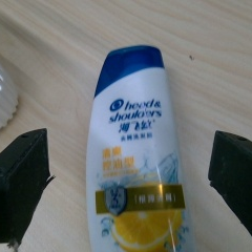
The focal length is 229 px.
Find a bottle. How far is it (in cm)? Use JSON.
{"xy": [136, 157], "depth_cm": 13.2}
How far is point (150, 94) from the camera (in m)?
0.145
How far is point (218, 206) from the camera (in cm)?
14.9
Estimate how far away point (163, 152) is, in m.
0.132
